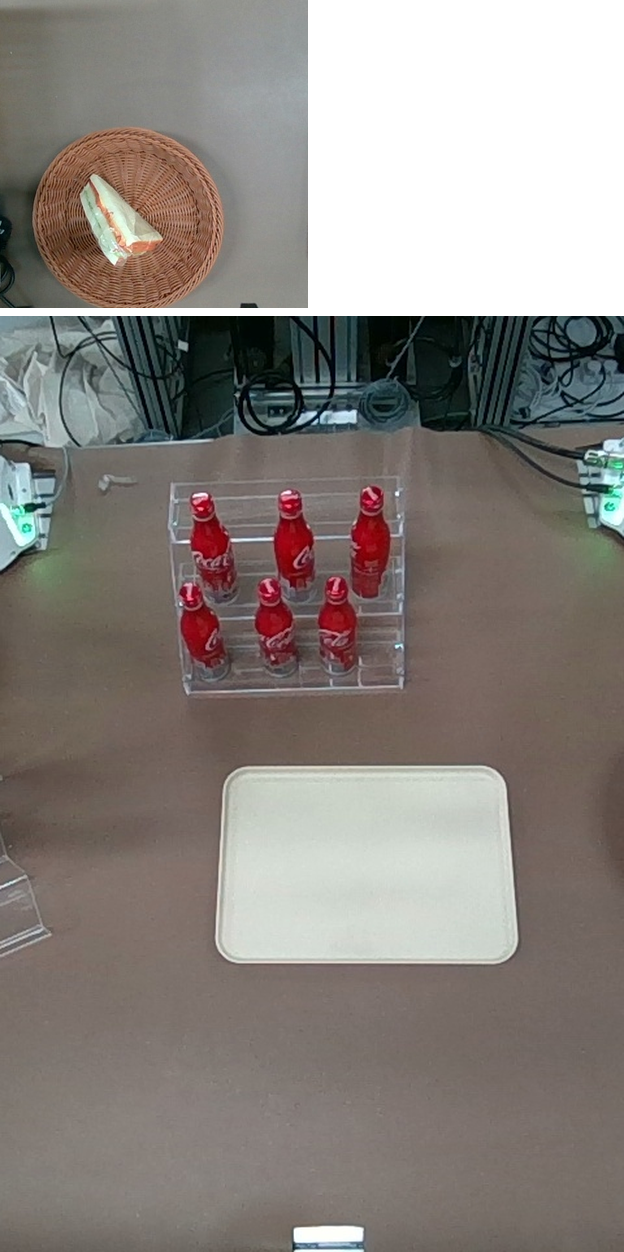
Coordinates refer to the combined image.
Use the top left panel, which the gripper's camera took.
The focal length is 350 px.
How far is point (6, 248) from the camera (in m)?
0.607
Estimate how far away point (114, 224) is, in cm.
48.9
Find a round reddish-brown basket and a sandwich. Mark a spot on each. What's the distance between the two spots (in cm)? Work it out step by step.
Round reddish-brown basket: at (181, 268), depth: about 58.3 cm
Sandwich: at (116, 223), depth: about 48.9 cm
Difference in the image plane: about 12.3 cm
Depth difference = 58.3 - 48.9 = 9.4 cm
Distance = sqrt(difference in the image plane^2 + depth difference^2) = sqrt(12.3^2 + 9.4^2) = 15.5 cm
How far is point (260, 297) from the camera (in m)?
0.619
